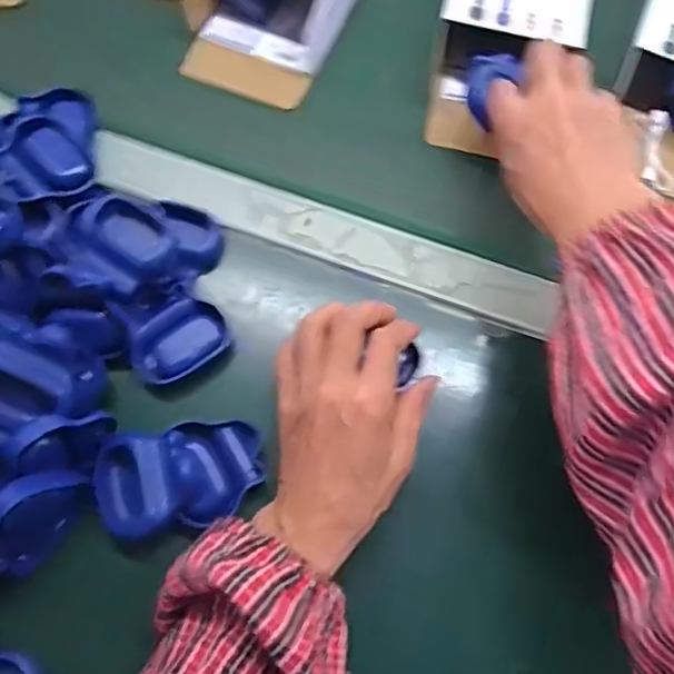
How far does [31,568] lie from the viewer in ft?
1.243

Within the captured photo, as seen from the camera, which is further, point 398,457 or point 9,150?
point 9,150

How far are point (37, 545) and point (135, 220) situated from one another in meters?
0.196

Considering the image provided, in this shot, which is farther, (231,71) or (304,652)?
(231,71)

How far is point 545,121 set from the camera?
0.371 meters

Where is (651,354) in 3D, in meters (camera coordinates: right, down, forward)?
(0.140, 0.008, 0.298)

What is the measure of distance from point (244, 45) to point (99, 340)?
25.5 centimetres

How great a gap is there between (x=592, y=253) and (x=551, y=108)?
98 mm

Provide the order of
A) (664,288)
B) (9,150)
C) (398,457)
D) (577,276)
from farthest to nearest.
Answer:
(9,150)
(398,457)
(577,276)
(664,288)

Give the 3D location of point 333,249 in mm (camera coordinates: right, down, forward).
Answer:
(-3, -59, 452)

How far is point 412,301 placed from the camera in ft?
1.449

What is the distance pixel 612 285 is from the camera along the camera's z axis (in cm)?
32.2

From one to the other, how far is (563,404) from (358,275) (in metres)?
0.167

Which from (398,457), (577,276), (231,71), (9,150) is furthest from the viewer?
(231,71)

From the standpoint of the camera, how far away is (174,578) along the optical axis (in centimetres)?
33.3

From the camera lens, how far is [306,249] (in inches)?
17.83

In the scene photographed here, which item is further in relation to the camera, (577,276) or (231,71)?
(231,71)

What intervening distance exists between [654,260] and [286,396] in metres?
0.203

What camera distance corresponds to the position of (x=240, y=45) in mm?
504

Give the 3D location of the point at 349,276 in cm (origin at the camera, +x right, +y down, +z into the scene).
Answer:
(0.9, -4.0, 44.6)

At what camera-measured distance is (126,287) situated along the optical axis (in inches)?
15.74

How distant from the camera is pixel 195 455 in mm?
393

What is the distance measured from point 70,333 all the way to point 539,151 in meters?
0.287
